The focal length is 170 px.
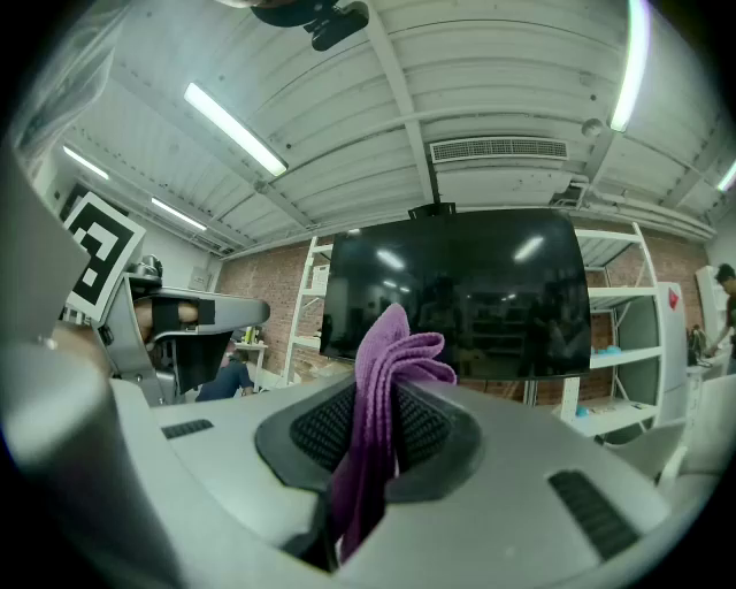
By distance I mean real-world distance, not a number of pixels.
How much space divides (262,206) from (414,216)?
2.83 metres

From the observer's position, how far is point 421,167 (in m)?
1.43

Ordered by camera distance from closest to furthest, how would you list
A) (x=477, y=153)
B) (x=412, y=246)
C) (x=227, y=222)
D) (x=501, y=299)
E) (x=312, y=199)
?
(x=501, y=299)
(x=412, y=246)
(x=477, y=153)
(x=312, y=199)
(x=227, y=222)

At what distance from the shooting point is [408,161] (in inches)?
62.38

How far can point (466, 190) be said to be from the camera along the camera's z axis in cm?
144.9

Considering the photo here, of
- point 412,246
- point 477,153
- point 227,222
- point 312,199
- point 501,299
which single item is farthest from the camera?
point 227,222

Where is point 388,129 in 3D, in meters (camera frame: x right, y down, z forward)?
(0.135, -1.474, 1.267)

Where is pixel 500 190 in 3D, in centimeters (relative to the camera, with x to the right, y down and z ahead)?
(123.0, -95.2, 132.2)

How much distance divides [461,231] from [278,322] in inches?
104.50

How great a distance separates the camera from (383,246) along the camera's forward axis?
0.85 metres

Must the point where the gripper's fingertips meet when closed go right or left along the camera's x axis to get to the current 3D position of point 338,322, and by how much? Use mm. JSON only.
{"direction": "left", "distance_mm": 170}

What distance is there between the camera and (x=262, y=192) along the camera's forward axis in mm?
1649

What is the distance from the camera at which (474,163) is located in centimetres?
121.3

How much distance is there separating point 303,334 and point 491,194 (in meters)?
2.73

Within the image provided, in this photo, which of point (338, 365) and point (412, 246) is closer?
point (412, 246)

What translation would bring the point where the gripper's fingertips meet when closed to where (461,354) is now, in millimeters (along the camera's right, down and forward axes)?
(346, 201, 496)

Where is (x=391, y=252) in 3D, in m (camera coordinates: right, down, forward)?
(0.087, -0.175, 0.821)

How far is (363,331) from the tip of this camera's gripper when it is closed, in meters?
0.70

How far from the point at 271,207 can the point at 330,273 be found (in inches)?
98.54

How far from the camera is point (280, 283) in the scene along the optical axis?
8.901ft

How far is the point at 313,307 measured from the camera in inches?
88.30

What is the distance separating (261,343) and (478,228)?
2856 mm

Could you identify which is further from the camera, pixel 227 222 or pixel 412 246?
pixel 227 222

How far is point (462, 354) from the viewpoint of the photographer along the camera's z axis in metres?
0.60

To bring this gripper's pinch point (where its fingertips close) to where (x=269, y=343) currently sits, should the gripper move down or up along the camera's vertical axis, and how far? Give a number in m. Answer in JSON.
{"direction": "down", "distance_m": 0.796}

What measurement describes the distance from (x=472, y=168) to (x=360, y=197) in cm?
143.2

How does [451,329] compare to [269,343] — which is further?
[269,343]
